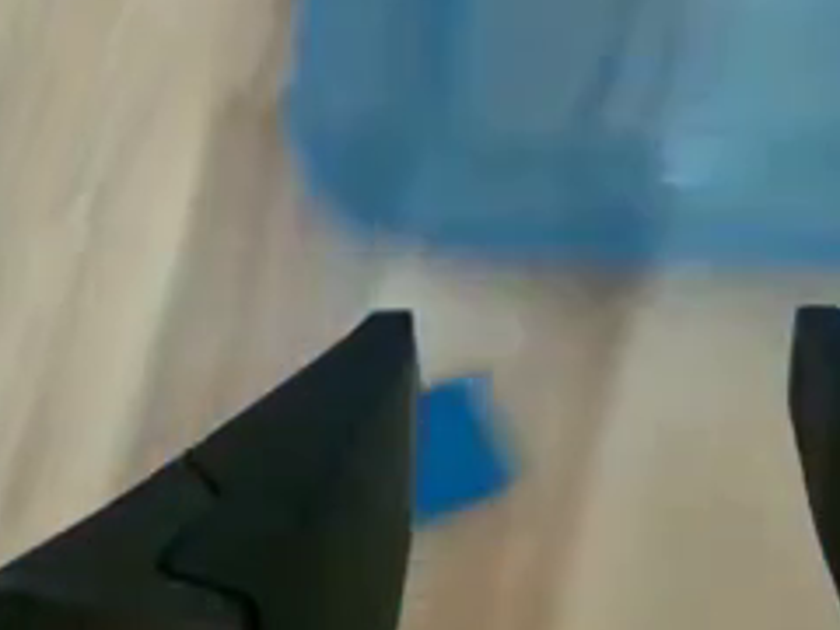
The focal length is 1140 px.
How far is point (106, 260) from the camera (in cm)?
20.5
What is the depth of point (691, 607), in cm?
17.8
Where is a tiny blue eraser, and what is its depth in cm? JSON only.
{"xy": [456, 442], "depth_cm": 18.8}
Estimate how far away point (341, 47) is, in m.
0.207
